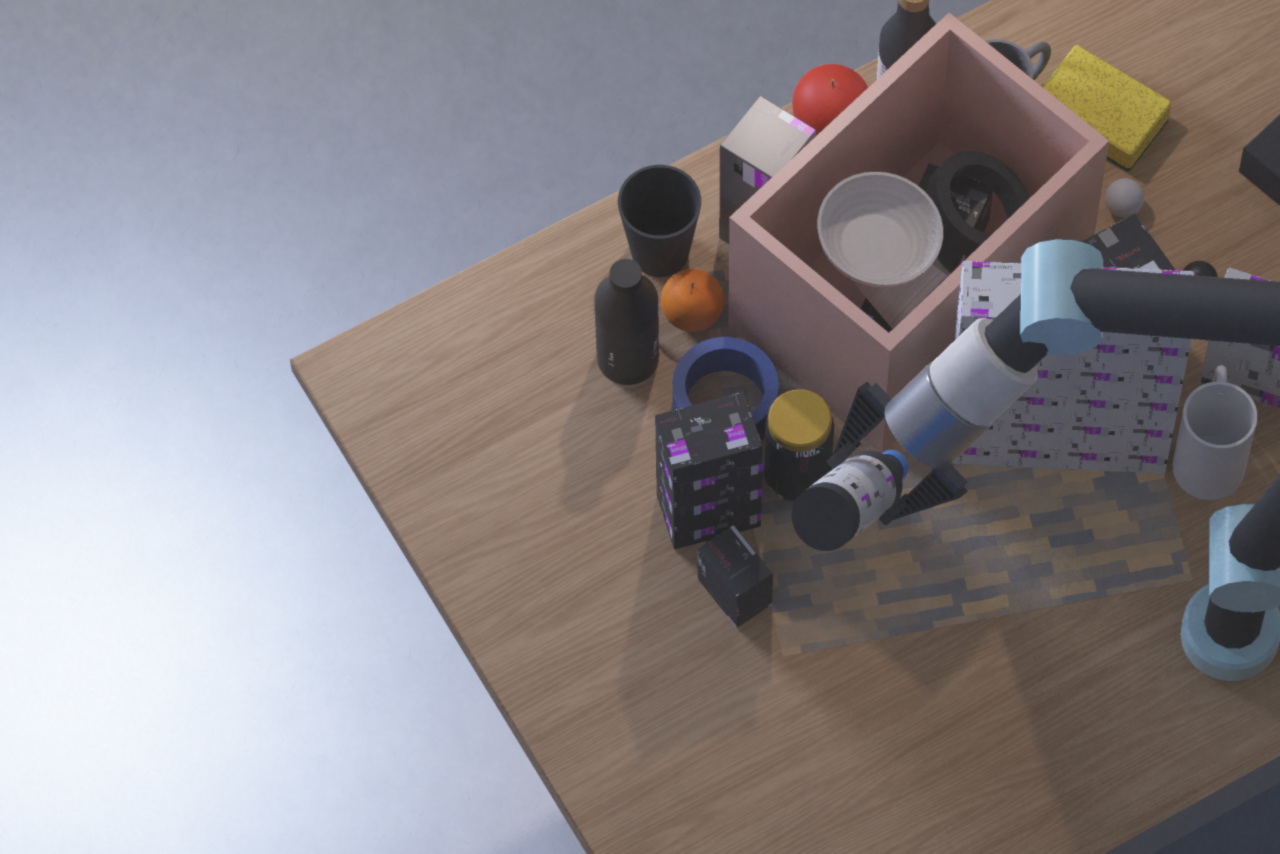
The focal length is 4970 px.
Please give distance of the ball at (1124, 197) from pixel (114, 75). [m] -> It's about 1.64 m.
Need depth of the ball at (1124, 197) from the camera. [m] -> About 4.78 m from the camera.
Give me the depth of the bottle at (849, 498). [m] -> 4.29 m, roughly.
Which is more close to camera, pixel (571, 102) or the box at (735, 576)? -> Going with the box at (735, 576).
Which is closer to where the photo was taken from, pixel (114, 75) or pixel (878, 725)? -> Pixel (878, 725).
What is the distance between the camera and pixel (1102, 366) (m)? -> The depth is 4.50 m.
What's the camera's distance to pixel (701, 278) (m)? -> Somewhere near 4.73 m.
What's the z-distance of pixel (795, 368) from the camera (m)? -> I'd estimate 4.72 m.
